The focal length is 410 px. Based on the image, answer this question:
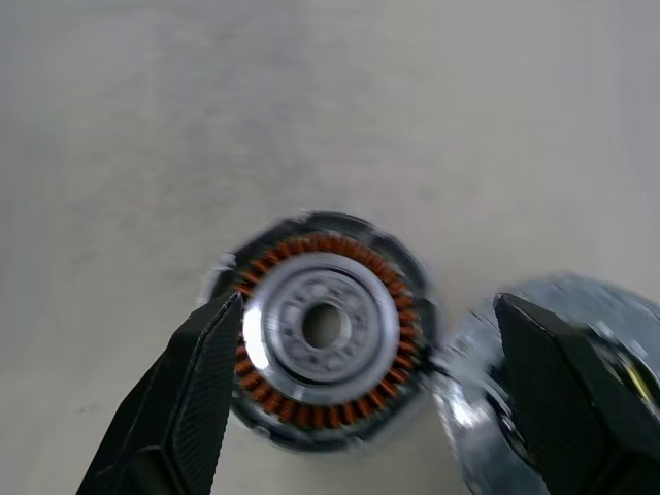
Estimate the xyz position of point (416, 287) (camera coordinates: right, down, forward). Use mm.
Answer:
(37, 17, 165)

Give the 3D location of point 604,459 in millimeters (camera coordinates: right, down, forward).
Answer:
(42, 32, 61)

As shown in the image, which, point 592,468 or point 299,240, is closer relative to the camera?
point 592,468

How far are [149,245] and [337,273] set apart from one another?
7.9 centimetres

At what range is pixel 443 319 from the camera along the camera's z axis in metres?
0.159

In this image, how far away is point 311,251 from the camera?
167 mm

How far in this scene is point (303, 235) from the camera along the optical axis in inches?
6.76

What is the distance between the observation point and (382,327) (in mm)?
155

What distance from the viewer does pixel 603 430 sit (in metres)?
0.062

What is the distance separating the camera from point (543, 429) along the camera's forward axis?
78 millimetres

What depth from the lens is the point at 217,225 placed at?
0.571 ft

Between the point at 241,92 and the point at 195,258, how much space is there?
0.298ft

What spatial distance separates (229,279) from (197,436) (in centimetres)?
9.7

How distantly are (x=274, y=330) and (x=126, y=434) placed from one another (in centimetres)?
9.1

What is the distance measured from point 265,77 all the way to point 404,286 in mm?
129

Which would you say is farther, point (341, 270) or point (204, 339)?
point (341, 270)

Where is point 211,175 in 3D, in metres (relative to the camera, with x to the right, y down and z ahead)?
(-0.051, -0.032, 0.184)

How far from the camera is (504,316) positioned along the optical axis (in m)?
0.098

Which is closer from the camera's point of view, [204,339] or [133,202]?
[204,339]

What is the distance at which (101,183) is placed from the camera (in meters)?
0.178

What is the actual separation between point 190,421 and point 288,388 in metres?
0.081
